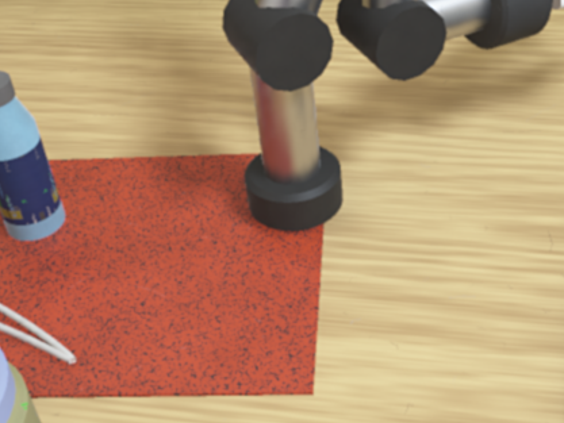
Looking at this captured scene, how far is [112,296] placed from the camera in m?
0.615

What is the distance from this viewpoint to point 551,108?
73.8 centimetres

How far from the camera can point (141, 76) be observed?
2.767ft

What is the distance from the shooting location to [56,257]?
0.652 meters

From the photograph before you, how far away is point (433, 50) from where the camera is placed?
1.942ft

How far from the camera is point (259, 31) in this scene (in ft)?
1.791
